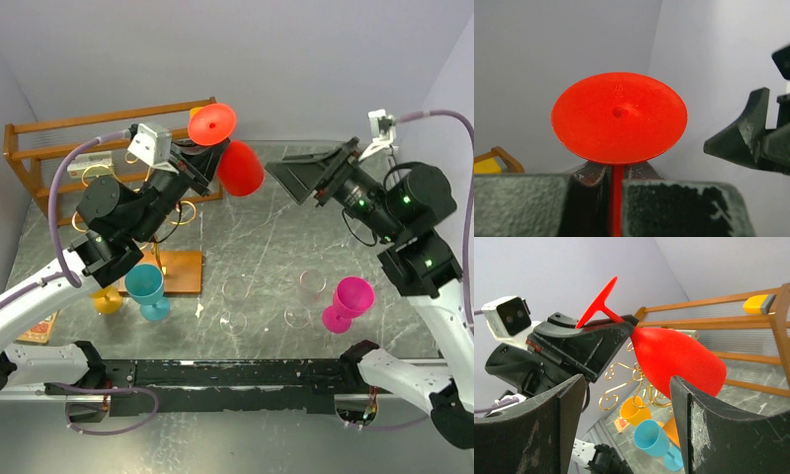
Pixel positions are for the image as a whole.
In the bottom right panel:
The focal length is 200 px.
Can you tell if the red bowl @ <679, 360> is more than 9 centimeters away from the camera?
Yes
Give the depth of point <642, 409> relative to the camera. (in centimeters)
60.3 centimeters
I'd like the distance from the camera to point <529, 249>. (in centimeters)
65.6 centimeters
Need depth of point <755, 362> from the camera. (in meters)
0.491 meters
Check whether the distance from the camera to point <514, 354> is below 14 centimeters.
No
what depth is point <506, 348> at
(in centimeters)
31.1 centimeters
